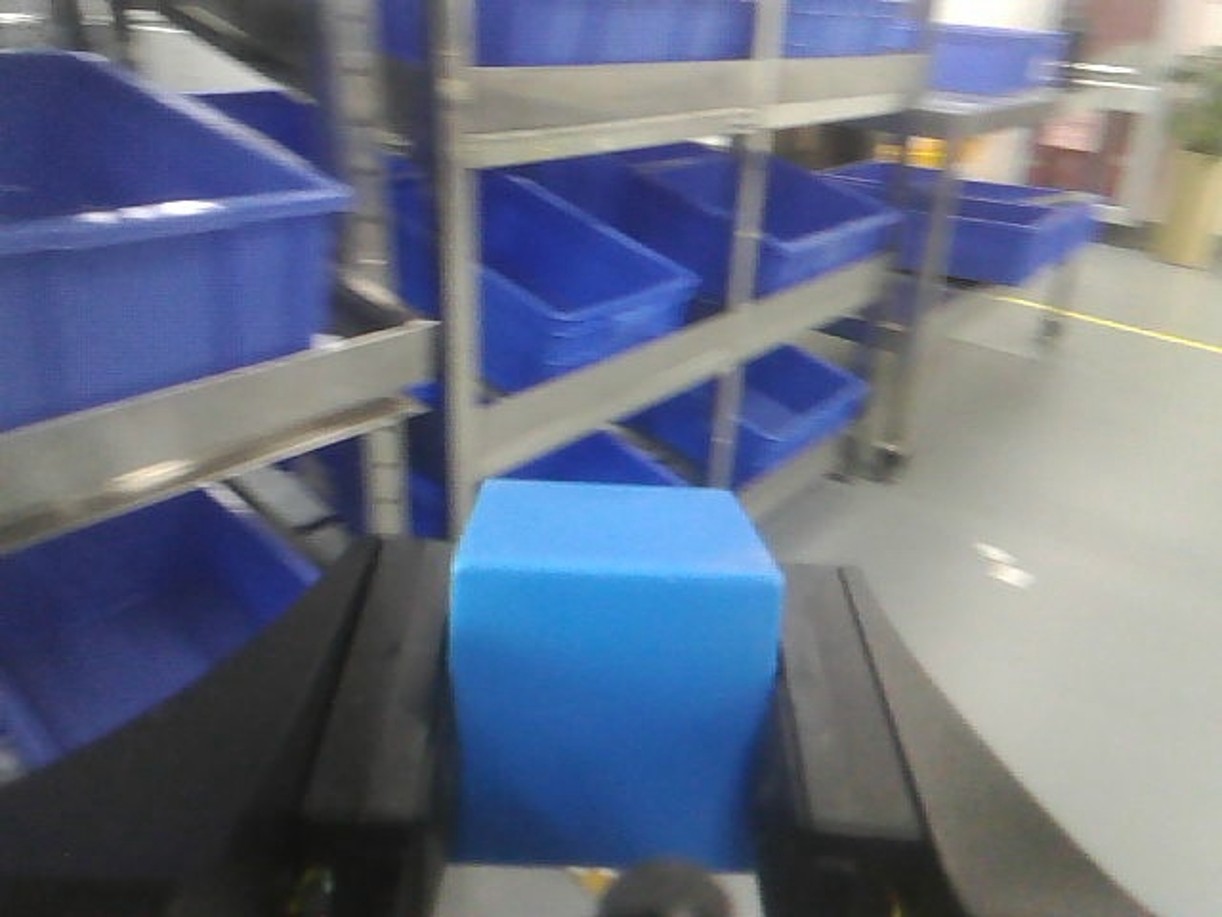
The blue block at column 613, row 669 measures 3 cm across.
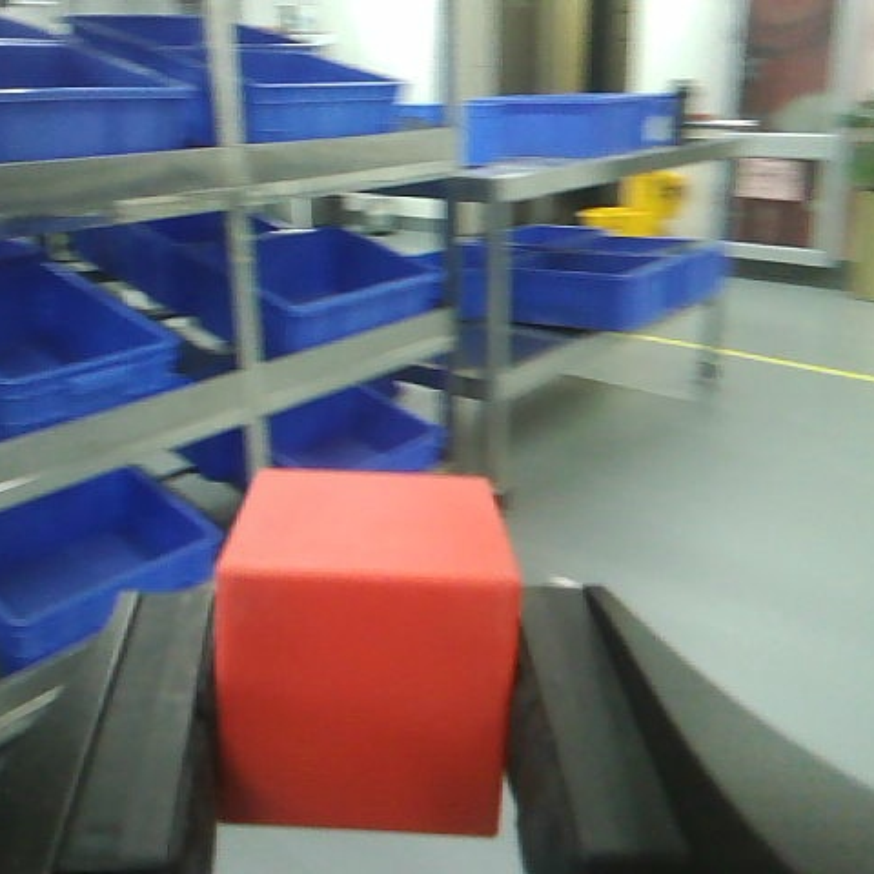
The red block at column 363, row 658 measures 3 cm across.
